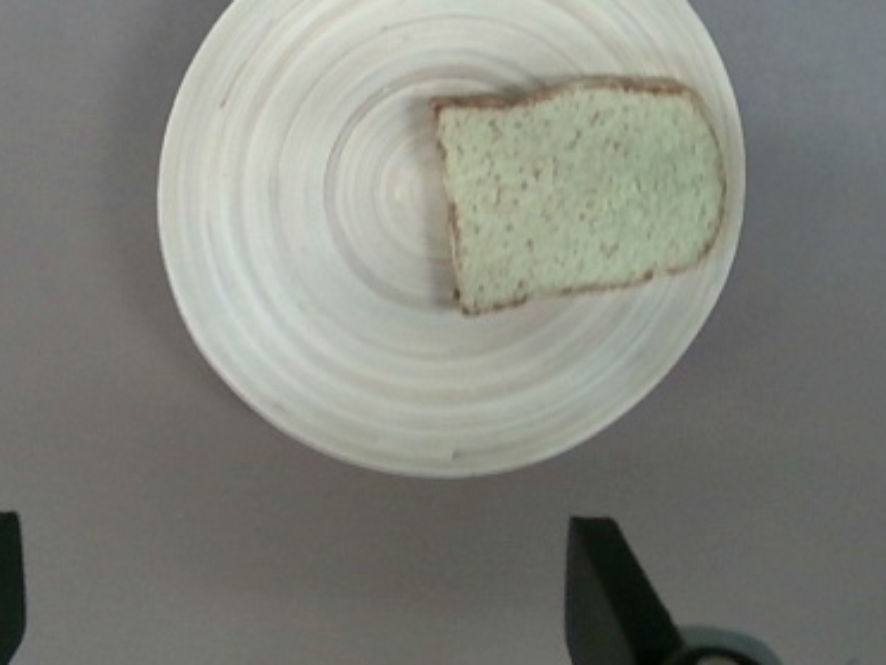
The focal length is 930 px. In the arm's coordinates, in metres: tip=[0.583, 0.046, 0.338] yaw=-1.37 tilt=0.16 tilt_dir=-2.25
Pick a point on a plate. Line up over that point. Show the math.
Plate: at (298, 191)
Spot straight below the gripper: (268, 211)
Error right in the picture ~ 0.016 m
Error up in the picture ~ 0.009 m
Picture right, in the arm's axes = (cos(yaw), sin(yaw)) = (cos(-1.37), sin(-1.37)) = (0.199, -0.980)
Picture up, in the arm's axes = (-sin(yaw), cos(yaw)) = (0.980, 0.199)
Move = error right * picture right + error up * picture up = 0.016 * (0.199, -0.980) + 0.009 * (0.980, 0.199) = (0.012, -0.014) m
Target = tip + move = (0.583, 0.046) + (0.012, -0.014) = (0.595, 0.032) m
Distance to move = sqrt(0.012**2 + (-0.014)**2) = 0.018 m
Already lined up (within 0.02 m)? 0.018 < 0.02, so yes
